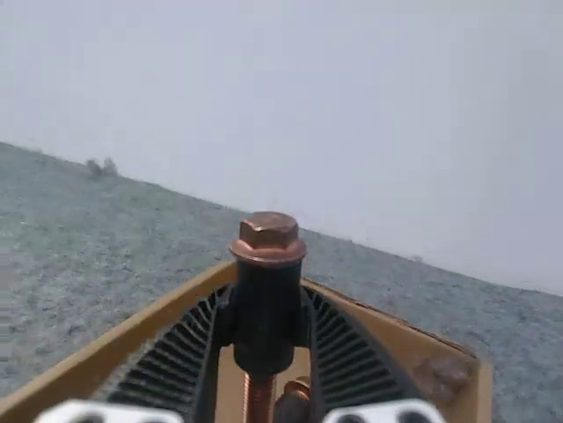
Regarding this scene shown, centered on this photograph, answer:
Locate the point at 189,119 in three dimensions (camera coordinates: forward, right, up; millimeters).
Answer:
(420, -107, 98)

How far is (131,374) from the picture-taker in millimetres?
83

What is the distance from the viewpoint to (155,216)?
386 mm

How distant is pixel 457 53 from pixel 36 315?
35.9cm

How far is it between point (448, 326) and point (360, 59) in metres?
0.23

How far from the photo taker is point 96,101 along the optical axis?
44.7 centimetres

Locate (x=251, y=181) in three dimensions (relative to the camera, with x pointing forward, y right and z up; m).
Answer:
(0.424, -0.042, 0.032)

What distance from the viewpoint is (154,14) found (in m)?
0.39

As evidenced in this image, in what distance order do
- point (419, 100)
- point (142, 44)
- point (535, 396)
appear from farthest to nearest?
point (142, 44)
point (419, 100)
point (535, 396)

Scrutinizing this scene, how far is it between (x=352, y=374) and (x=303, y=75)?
0.33 m

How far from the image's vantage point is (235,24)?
0.37 metres

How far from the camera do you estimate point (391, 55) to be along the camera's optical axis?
344 mm

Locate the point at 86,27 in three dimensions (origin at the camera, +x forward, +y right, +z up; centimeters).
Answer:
(42.0, -21.6, 19.4)

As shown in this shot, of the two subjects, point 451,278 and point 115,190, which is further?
point 115,190

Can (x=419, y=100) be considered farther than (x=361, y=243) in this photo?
No

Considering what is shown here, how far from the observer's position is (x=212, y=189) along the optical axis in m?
0.44

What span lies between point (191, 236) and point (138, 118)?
6.54 inches

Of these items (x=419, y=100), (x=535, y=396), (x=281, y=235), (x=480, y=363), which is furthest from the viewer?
(x=419, y=100)

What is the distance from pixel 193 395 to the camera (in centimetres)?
7.8

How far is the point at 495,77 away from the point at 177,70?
0.30 meters

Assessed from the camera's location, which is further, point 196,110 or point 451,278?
point 196,110

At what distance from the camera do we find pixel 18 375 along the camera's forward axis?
0.19 m

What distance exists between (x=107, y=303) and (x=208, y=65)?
249mm
